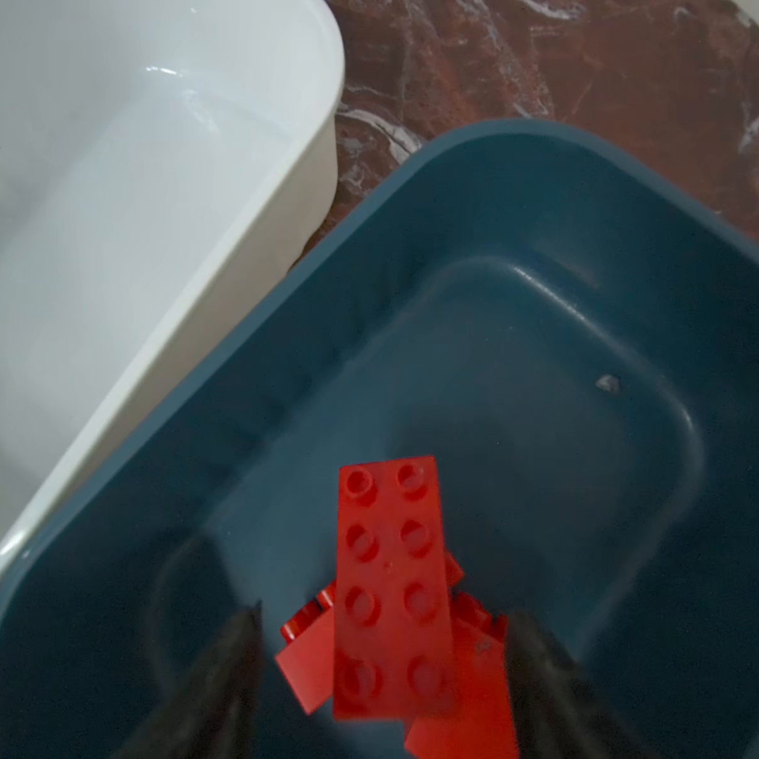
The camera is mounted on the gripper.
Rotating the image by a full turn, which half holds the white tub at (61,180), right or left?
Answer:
Left
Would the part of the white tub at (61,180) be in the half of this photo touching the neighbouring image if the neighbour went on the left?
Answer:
Yes
